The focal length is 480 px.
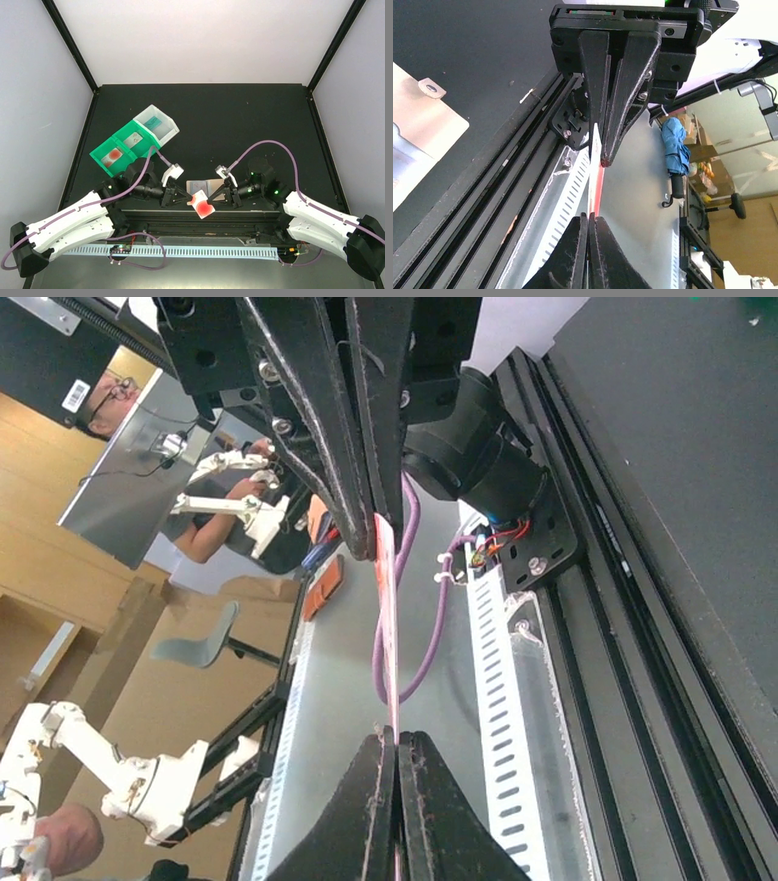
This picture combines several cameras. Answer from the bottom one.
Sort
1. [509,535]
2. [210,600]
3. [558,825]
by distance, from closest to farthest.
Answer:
[558,825] → [509,535] → [210,600]

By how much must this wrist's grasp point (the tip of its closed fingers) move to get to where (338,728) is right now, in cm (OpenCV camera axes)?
(-5.4, 12.3, 44.6)

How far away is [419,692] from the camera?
0.439 meters

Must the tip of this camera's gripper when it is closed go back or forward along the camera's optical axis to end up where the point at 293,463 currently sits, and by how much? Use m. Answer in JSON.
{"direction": "forward", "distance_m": 0.065}

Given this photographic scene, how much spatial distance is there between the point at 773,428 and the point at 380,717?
37.6cm

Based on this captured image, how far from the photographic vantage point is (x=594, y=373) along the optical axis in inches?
17.75

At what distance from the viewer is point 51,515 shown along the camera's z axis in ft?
9.326

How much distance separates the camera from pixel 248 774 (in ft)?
2.130

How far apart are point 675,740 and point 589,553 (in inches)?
5.92

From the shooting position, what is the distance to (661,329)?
0.397 metres

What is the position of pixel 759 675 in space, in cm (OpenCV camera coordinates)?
(17.5, 3.9, 21.9)

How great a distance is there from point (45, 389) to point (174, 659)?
186.6 cm

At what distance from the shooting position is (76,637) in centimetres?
294.3

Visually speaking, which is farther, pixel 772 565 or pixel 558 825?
pixel 558 825

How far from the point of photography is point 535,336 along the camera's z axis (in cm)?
61.9

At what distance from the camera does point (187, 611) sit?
3.346 metres

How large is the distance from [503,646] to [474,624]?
47mm

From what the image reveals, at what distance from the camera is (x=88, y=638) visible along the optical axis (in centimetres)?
297.7

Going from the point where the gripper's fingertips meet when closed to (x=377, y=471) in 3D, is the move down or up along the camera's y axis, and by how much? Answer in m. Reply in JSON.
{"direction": "up", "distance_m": 0.062}

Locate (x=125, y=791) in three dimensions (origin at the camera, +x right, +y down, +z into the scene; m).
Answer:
(-0.443, 0.345, 0.808)

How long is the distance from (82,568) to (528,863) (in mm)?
3353

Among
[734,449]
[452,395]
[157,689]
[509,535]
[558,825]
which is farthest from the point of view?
[157,689]

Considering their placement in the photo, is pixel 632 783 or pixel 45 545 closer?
pixel 632 783

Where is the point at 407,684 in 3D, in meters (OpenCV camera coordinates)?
(0.023, 0.092, 0.465)

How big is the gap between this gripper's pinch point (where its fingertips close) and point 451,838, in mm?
41

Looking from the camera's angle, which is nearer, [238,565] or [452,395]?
[452,395]

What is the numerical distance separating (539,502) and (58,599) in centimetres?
330.8
